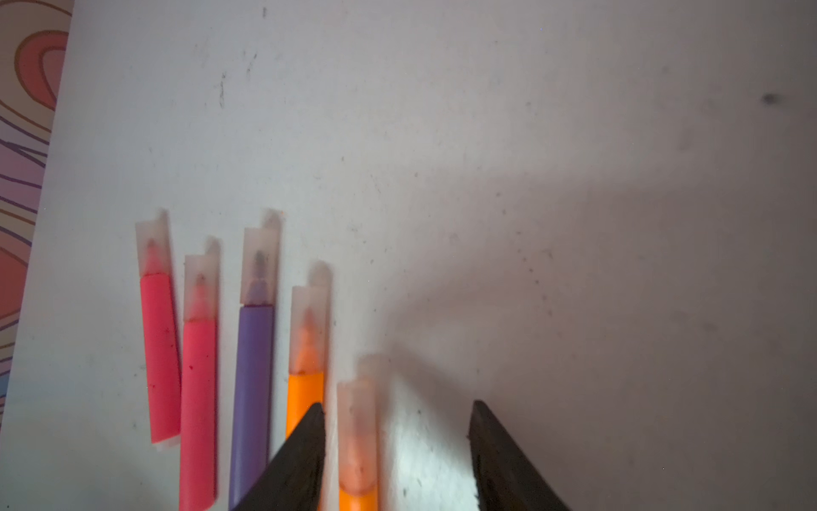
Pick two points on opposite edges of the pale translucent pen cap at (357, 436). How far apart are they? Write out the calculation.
True span ≈ 1.7 cm
Endpoints: (337, 437), (376, 436)
Span in pixels = √((376 - 337)² + (437 - 436)²) = 39 px
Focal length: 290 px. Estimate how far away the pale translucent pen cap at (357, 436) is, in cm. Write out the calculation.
Depth = focal length × true span / span in pixels = 290 × 1.7 / 39 = 12.6 cm
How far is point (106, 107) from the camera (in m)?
0.260
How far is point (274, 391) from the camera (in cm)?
14.5
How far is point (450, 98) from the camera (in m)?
0.113
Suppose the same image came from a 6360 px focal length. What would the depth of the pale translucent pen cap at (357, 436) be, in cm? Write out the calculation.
Depth = focal length × true span / span in pixels = 6360 × 1.7 / 39 = 277.2 cm
